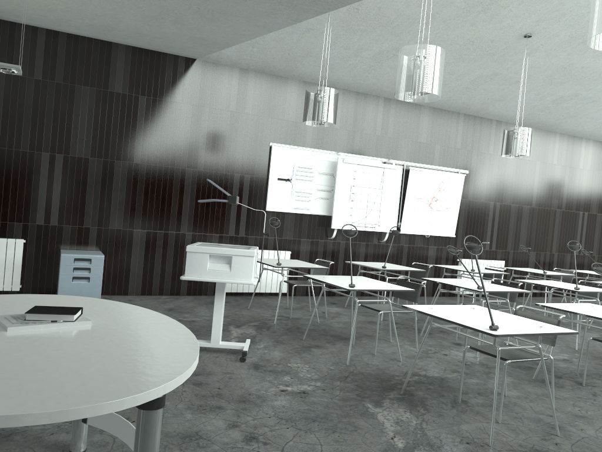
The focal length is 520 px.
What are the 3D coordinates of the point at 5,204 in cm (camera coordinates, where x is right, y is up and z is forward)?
(-352, 26, 622)

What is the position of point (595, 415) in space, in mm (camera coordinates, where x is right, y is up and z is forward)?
(2077, -1336, 3673)

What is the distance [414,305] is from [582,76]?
6.33 m

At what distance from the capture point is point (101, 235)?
6.71 metres

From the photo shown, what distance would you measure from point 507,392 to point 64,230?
17.5ft

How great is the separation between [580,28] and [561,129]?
3.56 m

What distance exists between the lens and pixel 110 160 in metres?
6.70

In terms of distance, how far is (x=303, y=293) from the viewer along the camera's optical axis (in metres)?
8.02

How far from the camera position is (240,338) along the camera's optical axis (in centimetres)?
507

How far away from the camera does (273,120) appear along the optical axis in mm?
7654

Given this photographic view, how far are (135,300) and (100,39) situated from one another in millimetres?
3341

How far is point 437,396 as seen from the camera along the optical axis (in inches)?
151

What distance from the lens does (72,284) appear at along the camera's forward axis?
6.07 m

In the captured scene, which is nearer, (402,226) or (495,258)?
(402,226)

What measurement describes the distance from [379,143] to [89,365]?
7371mm

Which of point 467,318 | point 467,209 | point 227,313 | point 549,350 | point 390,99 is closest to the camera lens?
point 467,318

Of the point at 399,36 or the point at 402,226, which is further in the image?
the point at 402,226

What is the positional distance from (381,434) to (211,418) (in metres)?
1.02

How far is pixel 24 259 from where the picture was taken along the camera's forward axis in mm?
6345

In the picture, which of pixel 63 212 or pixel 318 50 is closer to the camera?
pixel 63 212

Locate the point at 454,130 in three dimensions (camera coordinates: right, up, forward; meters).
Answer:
(2.69, 1.66, 9.12)

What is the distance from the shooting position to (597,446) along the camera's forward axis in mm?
3143

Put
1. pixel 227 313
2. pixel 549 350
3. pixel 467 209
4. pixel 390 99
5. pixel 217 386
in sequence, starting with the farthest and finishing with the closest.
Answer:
pixel 467 209, pixel 390 99, pixel 227 313, pixel 549 350, pixel 217 386
